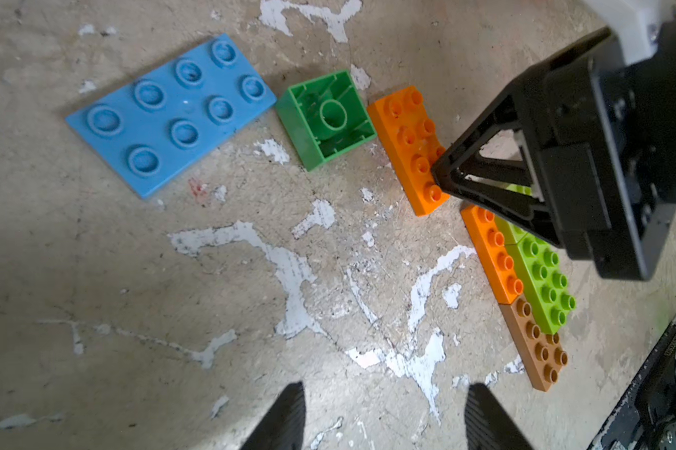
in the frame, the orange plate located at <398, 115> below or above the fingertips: Above.
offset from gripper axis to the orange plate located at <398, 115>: Right: 0.2 inches, up: 1.9 inches.
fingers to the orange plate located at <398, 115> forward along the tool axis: 4.8 inches.
